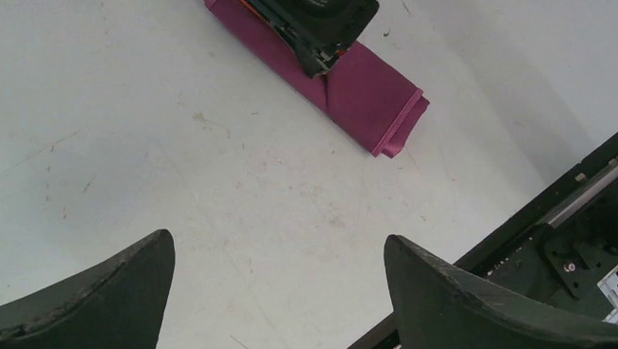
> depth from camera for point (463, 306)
Roughly 8.6 centimeters.
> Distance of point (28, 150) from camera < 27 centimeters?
No.
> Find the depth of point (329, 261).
Roughly 40.2 centimeters.
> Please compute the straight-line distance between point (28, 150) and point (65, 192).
Roughly 5.2 centimeters.
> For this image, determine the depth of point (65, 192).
Roughly 35.3 centimeters.
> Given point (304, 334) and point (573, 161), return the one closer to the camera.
Point (304, 334).
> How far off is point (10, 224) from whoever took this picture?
Roughly 33.4 centimeters.
